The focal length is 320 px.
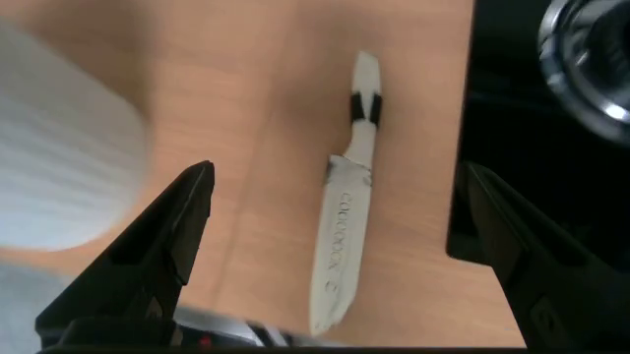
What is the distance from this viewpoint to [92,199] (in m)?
0.264

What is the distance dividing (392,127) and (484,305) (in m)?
0.193

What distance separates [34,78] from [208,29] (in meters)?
0.223

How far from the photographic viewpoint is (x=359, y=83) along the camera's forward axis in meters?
0.348

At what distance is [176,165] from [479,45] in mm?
366

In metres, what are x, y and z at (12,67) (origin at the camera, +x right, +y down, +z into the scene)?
(-0.186, -0.068, 0.195)

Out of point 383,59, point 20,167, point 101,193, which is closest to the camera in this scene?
point 20,167

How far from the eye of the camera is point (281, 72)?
1.214 feet

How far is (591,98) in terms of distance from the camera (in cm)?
33.2

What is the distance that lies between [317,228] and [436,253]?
0.382 ft

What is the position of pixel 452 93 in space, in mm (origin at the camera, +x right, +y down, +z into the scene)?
(153, -93, 352)

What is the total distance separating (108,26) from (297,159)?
30.3cm

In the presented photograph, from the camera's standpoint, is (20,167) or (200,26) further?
(200,26)

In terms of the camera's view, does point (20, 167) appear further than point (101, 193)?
No

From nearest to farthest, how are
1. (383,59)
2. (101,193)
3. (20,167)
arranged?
(20,167), (101,193), (383,59)

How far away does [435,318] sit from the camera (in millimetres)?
289

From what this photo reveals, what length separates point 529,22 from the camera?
370 mm

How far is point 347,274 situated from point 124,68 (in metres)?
0.349

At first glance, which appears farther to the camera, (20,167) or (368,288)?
(368,288)

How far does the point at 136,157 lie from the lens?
31.5 cm

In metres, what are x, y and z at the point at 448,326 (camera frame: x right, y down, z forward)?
(0.122, 0.135, 0.287)

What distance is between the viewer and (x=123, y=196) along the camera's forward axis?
296mm

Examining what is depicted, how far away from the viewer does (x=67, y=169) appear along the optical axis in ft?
0.758
